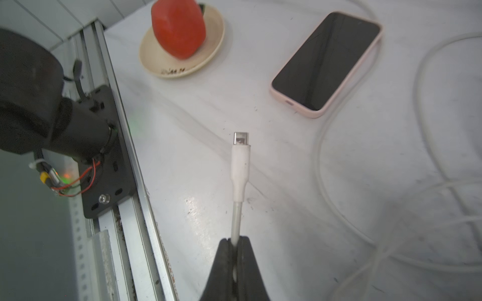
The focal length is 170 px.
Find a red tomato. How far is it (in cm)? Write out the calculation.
Position in the image: (178, 21)
Edge pixels: (153, 29), (205, 29)
Apparent size = 205 - 153 = 52 px
Actual size ≈ 7.4 cm
Depth = focal length * actual size / apparent size = 170 * 7.4 / 52 = 24.2 cm
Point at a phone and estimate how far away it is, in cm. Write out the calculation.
Position in the image: (307, 85)
Edge pixels: (303, 43), (349, 77)
Apparent size = sqrt((349 - 303)^2 + (77 - 43)^2) = 57 px
Actual size ≈ 7.4 cm
Depth = focal length * actual size / apparent size = 170 * 7.4 / 57 = 22.1 cm
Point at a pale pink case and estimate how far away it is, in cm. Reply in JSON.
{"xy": [307, 112], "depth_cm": 20.0}
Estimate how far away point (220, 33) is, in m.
0.263
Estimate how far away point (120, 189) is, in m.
0.214
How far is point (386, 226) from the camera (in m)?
0.155
